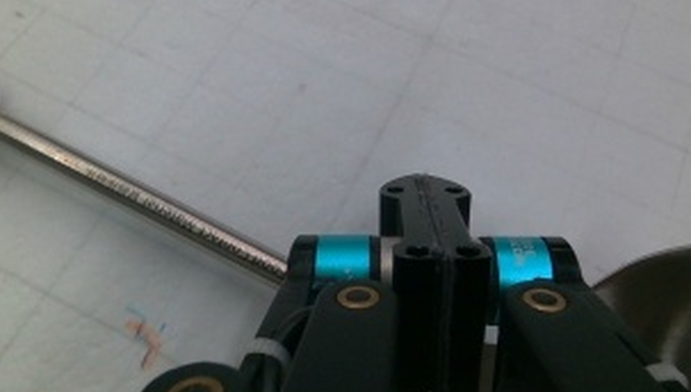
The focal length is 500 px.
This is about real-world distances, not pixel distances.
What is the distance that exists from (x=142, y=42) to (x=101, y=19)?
0.044 ft

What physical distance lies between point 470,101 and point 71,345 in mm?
106

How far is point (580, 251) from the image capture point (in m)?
0.111

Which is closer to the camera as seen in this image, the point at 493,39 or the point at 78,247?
the point at 78,247

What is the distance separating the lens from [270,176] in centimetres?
11.7

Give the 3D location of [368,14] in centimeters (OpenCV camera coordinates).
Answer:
(0.6, -4.9, 13.5)

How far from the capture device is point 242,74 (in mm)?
127

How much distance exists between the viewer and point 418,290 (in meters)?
0.075

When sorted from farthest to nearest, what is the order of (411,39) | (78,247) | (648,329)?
(411,39)
(78,247)
(648,329)

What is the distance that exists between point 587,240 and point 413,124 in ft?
0.163

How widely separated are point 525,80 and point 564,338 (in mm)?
86

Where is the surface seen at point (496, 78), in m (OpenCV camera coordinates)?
(0.040, -0.031, 0.129)

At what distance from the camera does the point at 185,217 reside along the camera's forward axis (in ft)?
0.364

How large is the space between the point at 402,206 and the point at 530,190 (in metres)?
0.045

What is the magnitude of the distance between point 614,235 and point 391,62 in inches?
2.75

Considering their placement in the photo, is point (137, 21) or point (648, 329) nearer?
point (648, 329)

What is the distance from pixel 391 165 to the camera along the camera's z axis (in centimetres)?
11.9

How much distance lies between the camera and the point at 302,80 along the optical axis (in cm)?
12.7

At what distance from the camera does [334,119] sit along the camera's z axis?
4.84 inches

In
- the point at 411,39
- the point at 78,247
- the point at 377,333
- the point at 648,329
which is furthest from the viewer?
the point at 411,39

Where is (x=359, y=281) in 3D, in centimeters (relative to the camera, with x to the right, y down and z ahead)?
(0.2, 1.3, 7.4)

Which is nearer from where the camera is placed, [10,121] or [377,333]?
[377,333]

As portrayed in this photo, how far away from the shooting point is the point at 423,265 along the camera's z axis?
0.074 metres
